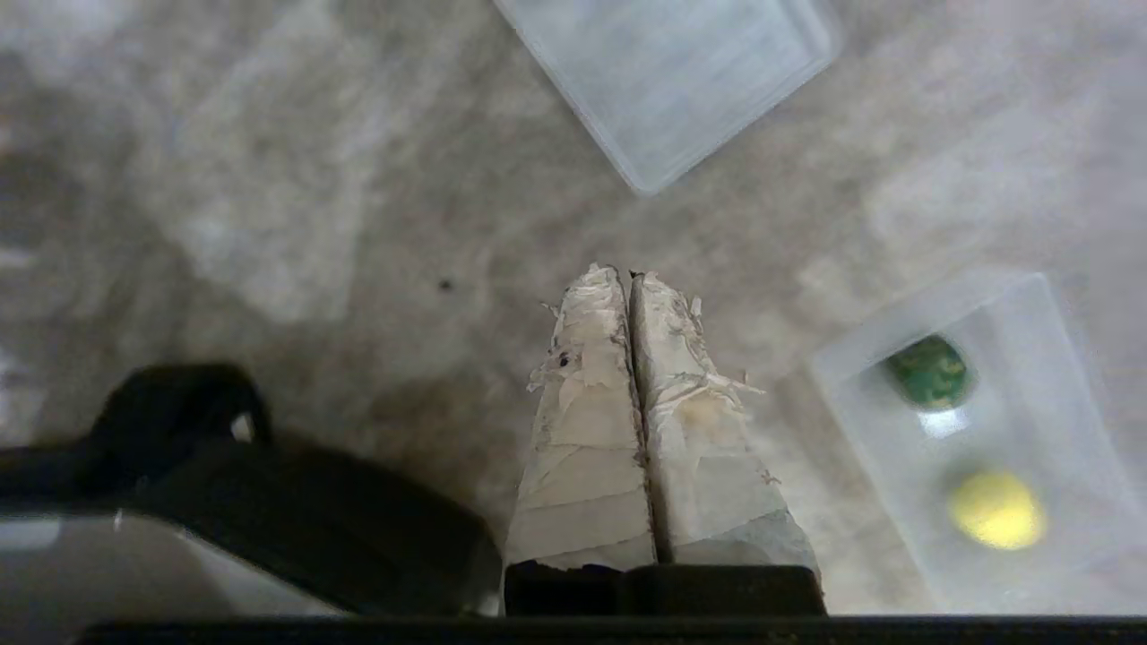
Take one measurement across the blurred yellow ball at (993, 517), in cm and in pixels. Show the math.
Actual span ≈ 6.5 cm
Edge pixels: (973, 538), (1026, 485)
Span in the image = √((1026 − 973)² + (538 − 485)²) = 75 px
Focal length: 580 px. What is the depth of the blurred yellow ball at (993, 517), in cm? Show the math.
Depth = focal length × actual span ÷ span in the image = 580 × 6.5 ÷ 75 = 50.3 cm
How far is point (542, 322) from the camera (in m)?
0.492
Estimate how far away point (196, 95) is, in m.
0.455
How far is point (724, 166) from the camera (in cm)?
45.2
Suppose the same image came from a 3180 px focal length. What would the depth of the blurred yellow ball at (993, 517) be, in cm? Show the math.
Depth = focal length × actual span ÷ span in the image = 3180 × 6.5 ÷ 75 = 275.6 cm
